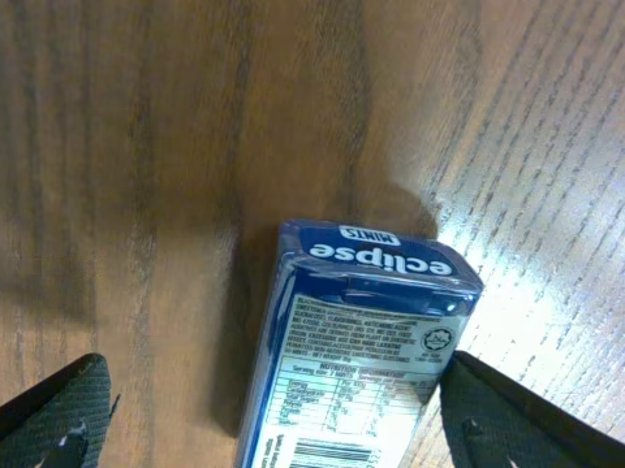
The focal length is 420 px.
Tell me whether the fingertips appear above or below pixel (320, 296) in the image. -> below
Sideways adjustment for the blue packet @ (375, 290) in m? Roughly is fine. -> right by 0.02
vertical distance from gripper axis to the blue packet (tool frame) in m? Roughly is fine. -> up by 0.03
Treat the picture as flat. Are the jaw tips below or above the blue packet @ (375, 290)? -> below
